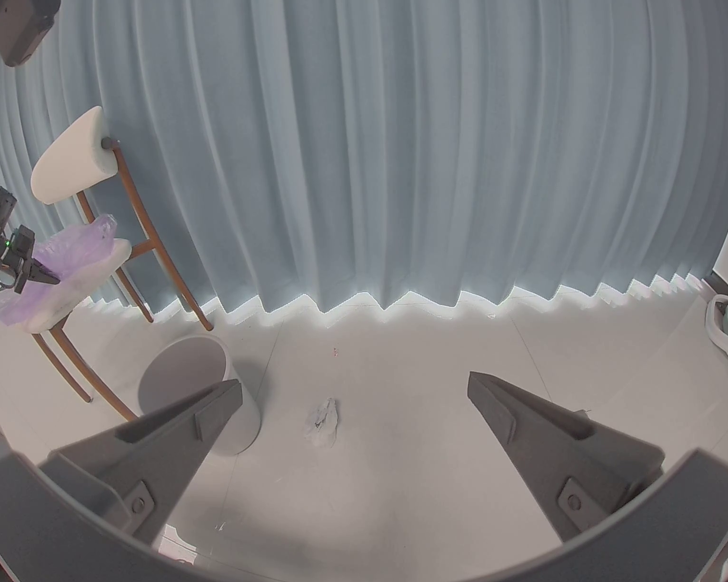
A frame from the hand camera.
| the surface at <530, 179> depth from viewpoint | 60 cm |
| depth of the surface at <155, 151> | 56 cm |
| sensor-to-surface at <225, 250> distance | 86 cm |
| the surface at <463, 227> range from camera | 70 cm |
